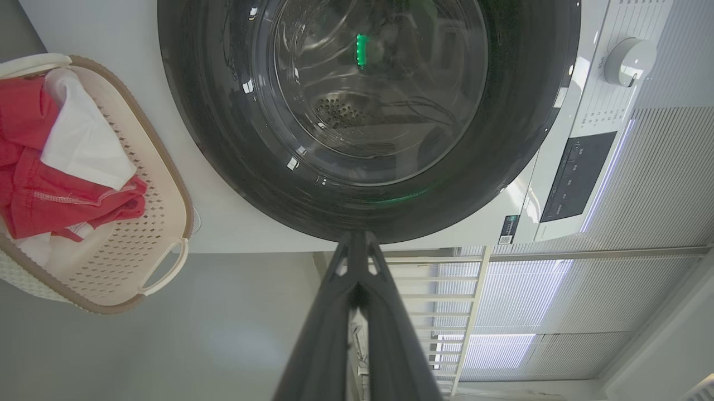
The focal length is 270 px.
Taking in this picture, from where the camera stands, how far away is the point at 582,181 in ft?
1.804

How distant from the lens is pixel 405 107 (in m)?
0.418

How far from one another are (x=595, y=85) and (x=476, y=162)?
0.952 ft

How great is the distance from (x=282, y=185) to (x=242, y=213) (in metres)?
0.095

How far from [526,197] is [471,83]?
302 mm

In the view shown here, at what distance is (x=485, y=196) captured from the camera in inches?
16.07

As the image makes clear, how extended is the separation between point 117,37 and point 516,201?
747 mm

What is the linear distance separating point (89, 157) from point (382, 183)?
407mm

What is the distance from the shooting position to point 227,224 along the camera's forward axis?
494 mm

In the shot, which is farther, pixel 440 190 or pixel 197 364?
pixel 197 364

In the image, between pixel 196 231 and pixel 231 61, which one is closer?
pixel 231 61

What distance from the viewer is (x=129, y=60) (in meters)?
0.385

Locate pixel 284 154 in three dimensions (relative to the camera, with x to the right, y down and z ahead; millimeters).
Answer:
(-122, -96, 440)

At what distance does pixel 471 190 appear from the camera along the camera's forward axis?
16.37 inches

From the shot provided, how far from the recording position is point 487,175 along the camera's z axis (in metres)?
0.397

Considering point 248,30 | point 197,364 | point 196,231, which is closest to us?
point 248,30

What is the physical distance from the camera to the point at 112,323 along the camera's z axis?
18.66 inches

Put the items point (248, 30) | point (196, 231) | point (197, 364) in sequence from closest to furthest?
point (248, 30) → point (196, 231) → point (197, 364)

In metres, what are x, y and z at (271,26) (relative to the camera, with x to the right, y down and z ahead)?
(-0.118, -0.253, 0.355)

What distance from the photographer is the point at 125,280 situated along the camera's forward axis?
42.0 cm

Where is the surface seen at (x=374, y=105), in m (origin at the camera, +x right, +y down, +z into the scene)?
(0.024, -0.170, 0.424)

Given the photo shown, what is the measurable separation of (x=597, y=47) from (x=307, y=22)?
18.74 inches
